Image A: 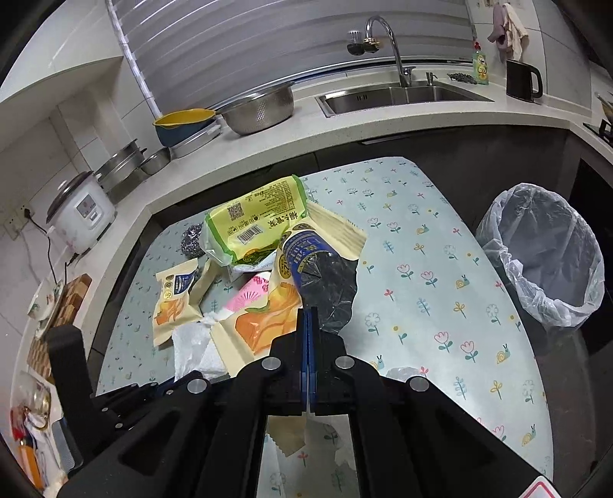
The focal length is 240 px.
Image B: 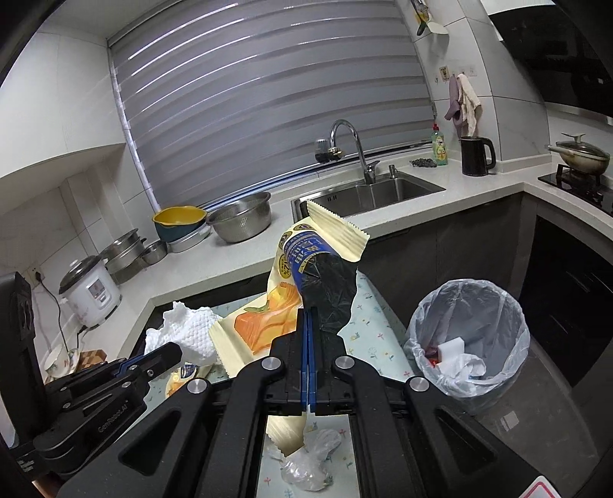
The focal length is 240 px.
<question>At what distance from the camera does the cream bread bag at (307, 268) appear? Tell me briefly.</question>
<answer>Maybe 12.6 cm.</answer>
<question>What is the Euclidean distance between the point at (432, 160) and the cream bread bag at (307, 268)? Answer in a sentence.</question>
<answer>That's roughly 124.0 cm.</answer>
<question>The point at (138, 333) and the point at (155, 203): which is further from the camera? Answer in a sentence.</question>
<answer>That would be the point at (155, 203).</answer>
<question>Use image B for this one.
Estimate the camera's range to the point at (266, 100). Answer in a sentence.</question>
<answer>The camera is 97.5 cm from the point at (266, 100).</answer>
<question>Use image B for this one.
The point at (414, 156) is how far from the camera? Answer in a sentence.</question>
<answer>I'd estimate 112.5 cm.</answer>
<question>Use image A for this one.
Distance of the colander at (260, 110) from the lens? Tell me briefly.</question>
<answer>Around 59.2 cm.</answer>
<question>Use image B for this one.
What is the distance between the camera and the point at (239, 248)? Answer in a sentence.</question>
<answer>The camera is 81.3 cm from the point at (239, 248).</answer>
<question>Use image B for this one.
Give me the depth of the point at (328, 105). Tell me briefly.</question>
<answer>102.0 cm or so.</answer>
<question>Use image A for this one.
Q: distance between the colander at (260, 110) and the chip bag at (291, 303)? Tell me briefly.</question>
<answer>Around 65.8 cm, point to point.</answer>
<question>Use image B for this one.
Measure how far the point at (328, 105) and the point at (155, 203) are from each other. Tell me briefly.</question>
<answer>Around 108.4 cm.</answer>
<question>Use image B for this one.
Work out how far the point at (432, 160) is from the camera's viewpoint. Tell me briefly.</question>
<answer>Maybe 104.6 cm.</answer>
